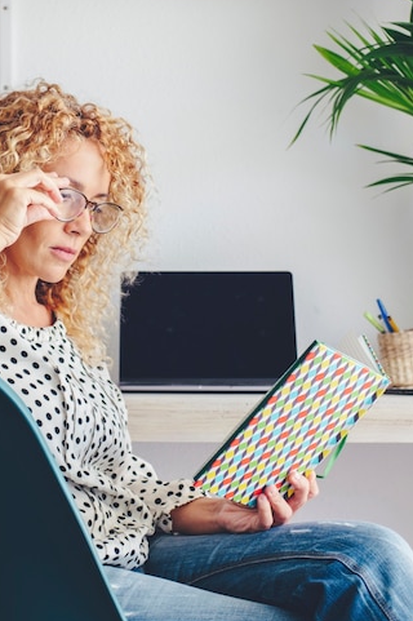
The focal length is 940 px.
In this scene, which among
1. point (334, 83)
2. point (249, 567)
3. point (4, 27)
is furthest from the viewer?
point (4, 27)

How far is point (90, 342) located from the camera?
52.3 inches

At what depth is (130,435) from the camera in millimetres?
1472

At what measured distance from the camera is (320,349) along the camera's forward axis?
0.91 meters

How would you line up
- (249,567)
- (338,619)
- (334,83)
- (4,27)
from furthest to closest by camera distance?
(4,27), (334,83), (249,567), (338,619)

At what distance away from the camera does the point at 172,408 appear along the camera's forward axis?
1.48m

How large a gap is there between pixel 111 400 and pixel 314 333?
744 millimetres

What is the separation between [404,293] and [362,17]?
0.58m

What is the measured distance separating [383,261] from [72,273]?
0.77m

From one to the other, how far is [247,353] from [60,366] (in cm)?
66

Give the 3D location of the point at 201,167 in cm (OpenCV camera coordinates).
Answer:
(-1, -30, 193)

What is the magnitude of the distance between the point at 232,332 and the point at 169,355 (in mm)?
127

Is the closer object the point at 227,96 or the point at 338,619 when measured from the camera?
the point at 338,619

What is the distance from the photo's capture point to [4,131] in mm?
1225

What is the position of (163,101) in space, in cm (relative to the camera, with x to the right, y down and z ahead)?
(-9, -43, 194)

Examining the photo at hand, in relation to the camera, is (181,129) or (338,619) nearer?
(338,619)

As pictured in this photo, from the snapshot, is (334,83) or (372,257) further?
(372,257)

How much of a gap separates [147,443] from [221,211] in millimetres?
500

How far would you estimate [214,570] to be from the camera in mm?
1036

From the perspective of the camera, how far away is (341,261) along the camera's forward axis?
1923 mm

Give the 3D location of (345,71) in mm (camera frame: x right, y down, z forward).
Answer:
(251, -432, 1692)

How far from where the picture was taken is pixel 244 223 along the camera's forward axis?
1.93m

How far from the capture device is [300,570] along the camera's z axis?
92 centimetres
